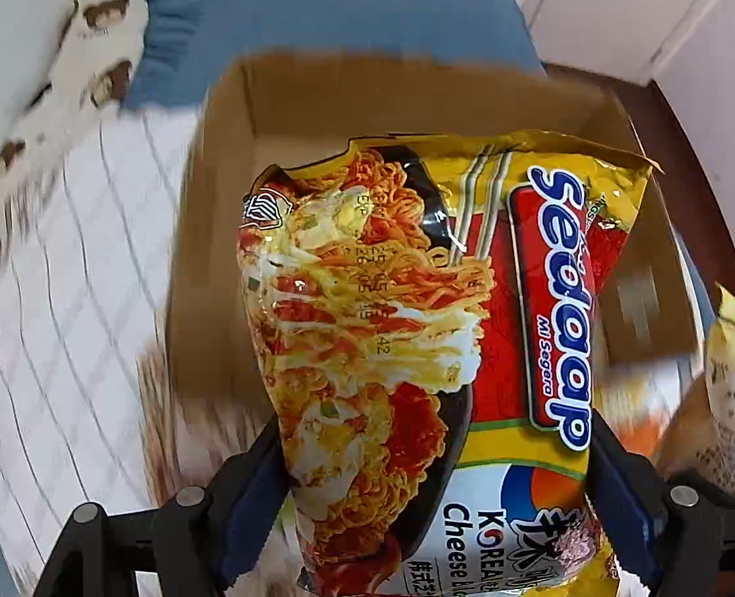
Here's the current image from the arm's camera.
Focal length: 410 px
(1) Find the blue cover. Give the pixel, then the depth in metres. Answer "null" if you can't see it.
Solution: (326, 20), 0.864 m
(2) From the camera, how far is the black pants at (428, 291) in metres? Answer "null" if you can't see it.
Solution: null
